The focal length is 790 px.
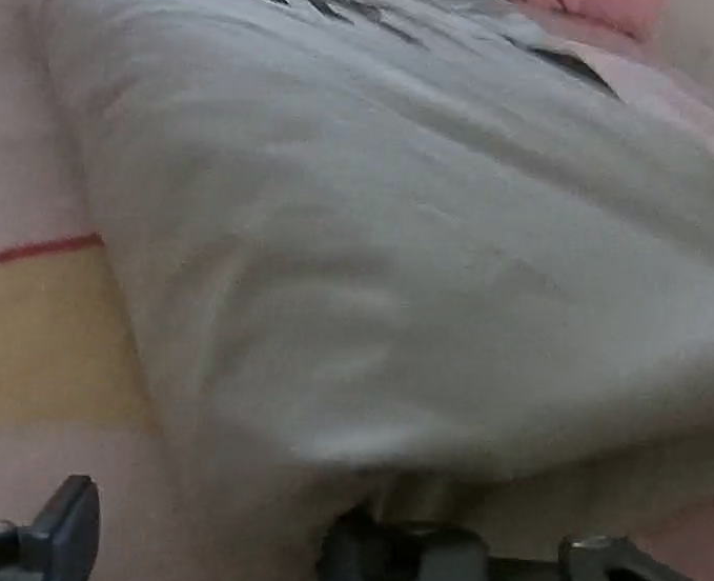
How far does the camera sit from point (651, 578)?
3.45 inches

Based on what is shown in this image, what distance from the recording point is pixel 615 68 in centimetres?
66.3

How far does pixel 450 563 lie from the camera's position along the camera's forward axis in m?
0.092

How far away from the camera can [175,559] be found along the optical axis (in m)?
0.132

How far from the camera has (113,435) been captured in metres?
0.150

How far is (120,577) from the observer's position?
125mm

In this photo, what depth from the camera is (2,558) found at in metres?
0.087
